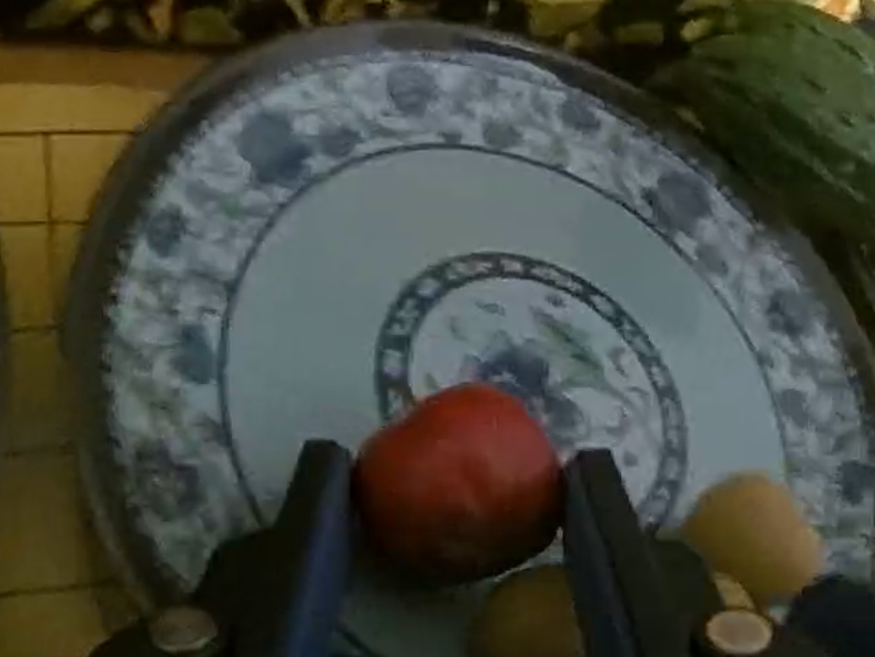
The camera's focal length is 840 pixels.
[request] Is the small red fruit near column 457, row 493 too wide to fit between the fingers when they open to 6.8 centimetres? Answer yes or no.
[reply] no
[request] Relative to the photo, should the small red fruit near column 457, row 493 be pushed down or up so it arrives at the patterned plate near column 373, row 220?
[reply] up
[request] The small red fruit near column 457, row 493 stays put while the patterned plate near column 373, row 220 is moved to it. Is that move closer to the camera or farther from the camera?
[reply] closer
